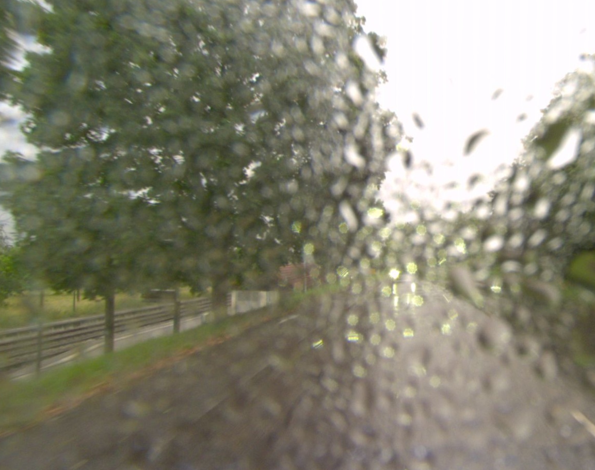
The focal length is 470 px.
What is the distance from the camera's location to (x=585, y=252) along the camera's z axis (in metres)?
14.8

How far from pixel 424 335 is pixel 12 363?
22.6 meters

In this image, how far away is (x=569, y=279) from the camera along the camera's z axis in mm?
17247

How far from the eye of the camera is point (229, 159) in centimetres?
996

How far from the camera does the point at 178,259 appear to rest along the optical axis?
10770 millimetres

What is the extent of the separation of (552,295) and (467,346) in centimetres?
982

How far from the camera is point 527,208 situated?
62.5ft

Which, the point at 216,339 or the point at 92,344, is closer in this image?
the point at 216,339

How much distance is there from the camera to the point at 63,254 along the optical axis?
1341cm

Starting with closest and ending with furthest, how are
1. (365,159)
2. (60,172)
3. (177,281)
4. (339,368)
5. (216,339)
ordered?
(339,368)
(216,339)
(177,281)
(365,159)
(60,172)

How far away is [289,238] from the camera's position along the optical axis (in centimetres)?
1692

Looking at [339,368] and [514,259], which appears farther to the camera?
[514,259]

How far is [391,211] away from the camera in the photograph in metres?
53.2

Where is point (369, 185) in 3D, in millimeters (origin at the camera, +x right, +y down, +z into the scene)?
(2213, -1434, 13635)

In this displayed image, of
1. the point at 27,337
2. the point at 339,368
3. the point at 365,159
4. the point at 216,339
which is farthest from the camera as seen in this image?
the point at 27,337

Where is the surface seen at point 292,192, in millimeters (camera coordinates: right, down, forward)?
(45, -1189, 13886)

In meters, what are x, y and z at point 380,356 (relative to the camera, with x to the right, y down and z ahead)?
(1.45, 2.05, 7.72)

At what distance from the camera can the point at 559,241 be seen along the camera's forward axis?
17.3 m

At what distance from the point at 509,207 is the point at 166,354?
16795 millimetres

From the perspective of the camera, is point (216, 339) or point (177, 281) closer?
point (216, 339)

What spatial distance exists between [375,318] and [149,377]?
7.38 m

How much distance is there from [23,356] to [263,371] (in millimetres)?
24033

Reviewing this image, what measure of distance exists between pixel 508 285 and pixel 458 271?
77.4 ft
